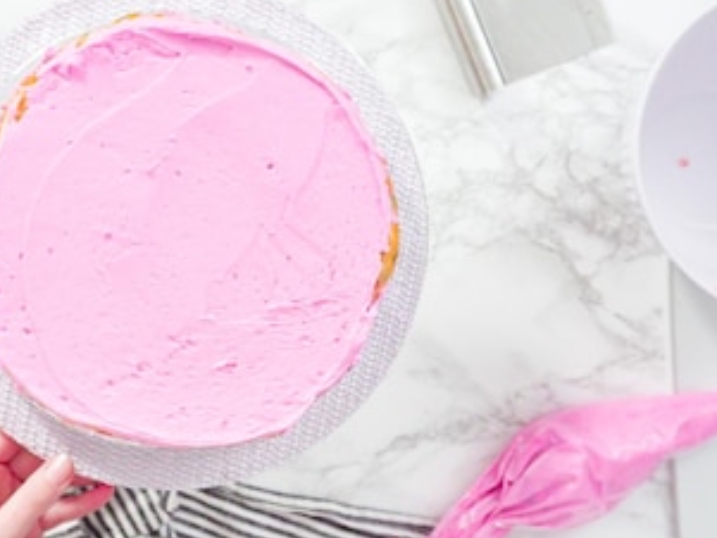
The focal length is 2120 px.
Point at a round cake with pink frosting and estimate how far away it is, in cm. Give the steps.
Pixel: (179, 234)
Edge pixels: (46, 405), (303, 63)
Size in pixels = sqrt((303 - 46)**2 + (405 - 63)**2) = 428 px
True size ~ 23.2 cm
Distance = focal length * true size / size in pixels = 2120 * 23.2 / 428 = 114.9 cm
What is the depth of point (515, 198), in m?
1.399
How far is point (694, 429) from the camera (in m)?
1.375
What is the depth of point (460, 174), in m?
1.395
